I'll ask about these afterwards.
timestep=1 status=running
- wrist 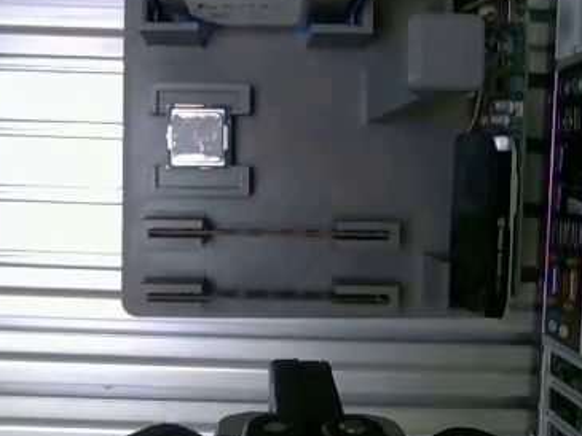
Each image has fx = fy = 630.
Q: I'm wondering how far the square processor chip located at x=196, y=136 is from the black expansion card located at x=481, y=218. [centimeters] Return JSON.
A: {"estimate_cm": 16.0}
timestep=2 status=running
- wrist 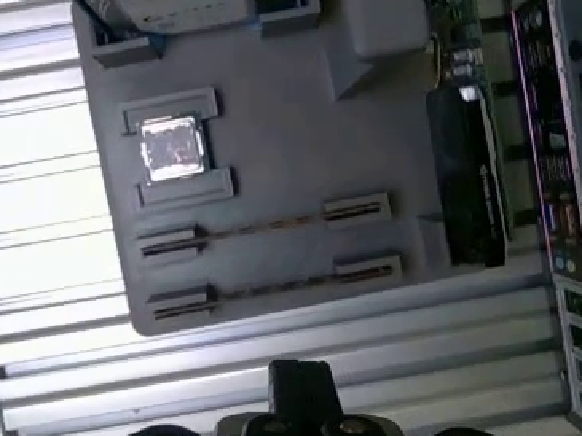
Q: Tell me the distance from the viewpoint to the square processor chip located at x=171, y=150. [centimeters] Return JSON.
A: {"estimate_cm": 35.4}
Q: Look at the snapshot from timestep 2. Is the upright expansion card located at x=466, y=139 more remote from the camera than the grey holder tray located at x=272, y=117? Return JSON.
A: {"estimate": false}
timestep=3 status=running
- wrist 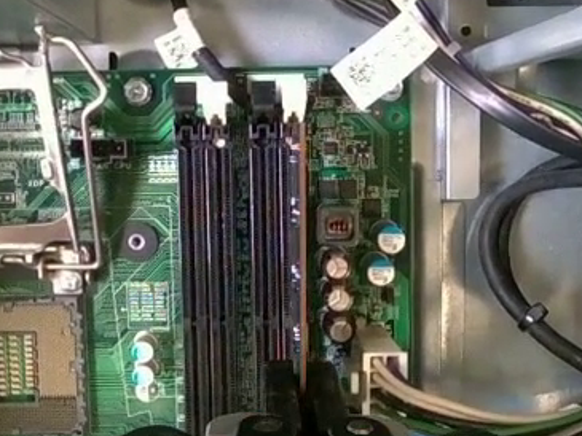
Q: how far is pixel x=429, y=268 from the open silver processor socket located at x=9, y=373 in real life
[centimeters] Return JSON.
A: {"estimate_cm": 13.2}
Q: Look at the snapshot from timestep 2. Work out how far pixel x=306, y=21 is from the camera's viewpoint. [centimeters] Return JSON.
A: {"estimate_cm": 34.7}
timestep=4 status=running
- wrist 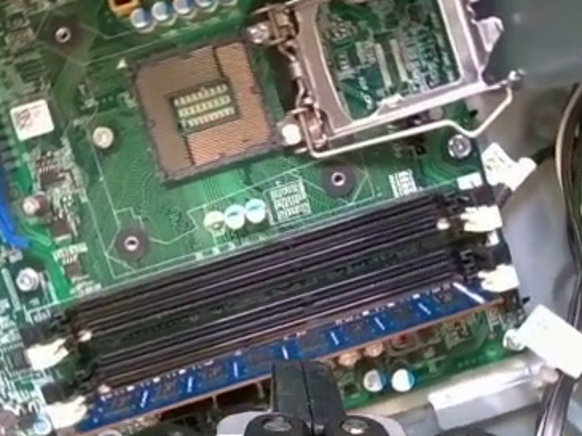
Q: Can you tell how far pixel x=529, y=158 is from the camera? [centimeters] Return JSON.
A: {"estimate_cm": 22.4}
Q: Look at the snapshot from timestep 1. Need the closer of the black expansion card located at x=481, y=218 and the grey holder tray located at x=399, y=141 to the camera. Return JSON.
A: {"estimate": "black expansion card"}
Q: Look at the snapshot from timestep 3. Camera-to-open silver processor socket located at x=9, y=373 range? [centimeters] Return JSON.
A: {"estimate_cm": 18.5}
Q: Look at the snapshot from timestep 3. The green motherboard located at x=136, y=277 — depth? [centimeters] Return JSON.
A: {"estimate_cm": 18.5}
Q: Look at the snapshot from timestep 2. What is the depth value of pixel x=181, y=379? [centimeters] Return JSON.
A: {"estimate_cm": 38.3}
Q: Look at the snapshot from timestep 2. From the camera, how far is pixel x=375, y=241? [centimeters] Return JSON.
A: {"estimate_cm": 37.5}
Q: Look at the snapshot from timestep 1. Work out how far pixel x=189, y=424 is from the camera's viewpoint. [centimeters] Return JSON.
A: {"estimate_cm": 38.7}
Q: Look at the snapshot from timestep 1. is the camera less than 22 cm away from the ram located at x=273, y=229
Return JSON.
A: {"estimate": false}
